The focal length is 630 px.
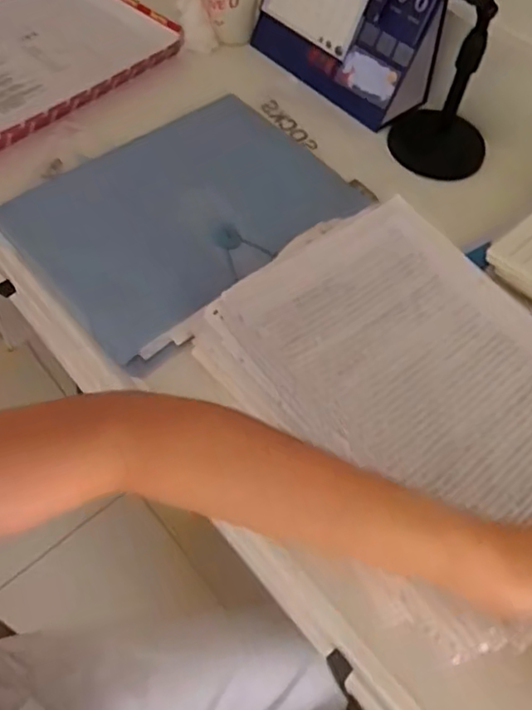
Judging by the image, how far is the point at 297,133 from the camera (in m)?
0.721

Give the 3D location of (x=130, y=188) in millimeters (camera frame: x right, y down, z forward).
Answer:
(-140, -172, 632)

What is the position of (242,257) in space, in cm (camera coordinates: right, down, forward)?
(-2.3, -9.6, 61.2)

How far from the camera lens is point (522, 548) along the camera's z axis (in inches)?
12.75

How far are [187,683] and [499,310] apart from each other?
1.445 feet

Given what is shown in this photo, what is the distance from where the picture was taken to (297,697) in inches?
25.97

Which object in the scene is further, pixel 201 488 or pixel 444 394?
pixel 444 394

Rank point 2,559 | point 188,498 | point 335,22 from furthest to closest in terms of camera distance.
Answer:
point 2,559 > point 335,22 > point 188,498

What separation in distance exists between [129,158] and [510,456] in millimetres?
455

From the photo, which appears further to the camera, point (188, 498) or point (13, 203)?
point (13, 203)

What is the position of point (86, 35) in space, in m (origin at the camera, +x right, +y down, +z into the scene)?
(-0.230, -0.408, 0.760)

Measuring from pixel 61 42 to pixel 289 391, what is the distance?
58.6 centimetres

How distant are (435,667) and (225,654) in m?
0.256

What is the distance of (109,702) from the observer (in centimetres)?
58.9

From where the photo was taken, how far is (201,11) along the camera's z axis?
75.5cm

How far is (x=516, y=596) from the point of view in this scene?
32.3 centimetres

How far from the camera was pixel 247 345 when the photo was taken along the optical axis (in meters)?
0.481

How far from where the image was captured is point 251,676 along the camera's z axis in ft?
2.123

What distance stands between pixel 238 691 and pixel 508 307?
435 millimetres

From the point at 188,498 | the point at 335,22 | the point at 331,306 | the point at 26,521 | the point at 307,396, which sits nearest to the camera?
the point at 26,521

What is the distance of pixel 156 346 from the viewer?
1.808 ft

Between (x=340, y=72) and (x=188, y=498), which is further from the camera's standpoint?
(x=340, y=72)
